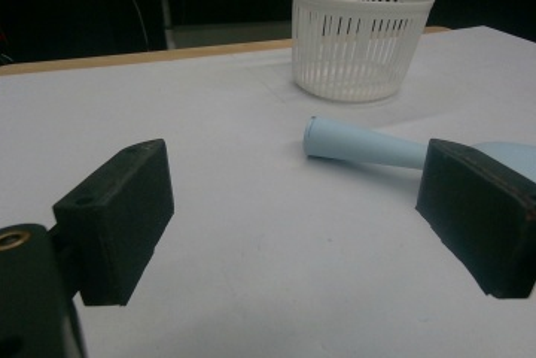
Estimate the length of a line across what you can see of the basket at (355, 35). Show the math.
Actual size ≈ 12.2 cm
Edge pixels: (292, 50), (414, 50)
Size in pixels = 414 - 292 = 122 px
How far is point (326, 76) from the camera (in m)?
0.317
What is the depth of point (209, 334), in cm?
14.3
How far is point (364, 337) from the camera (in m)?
0.147
